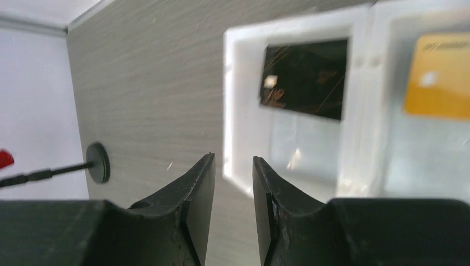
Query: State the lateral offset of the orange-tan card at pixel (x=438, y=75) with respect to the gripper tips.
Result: 0.139 m right
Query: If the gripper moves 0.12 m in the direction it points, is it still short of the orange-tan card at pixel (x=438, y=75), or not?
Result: no
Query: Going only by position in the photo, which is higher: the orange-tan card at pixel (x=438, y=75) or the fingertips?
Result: the orange-tan card at pixel (x=438, y=75)
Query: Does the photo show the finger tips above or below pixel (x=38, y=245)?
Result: above
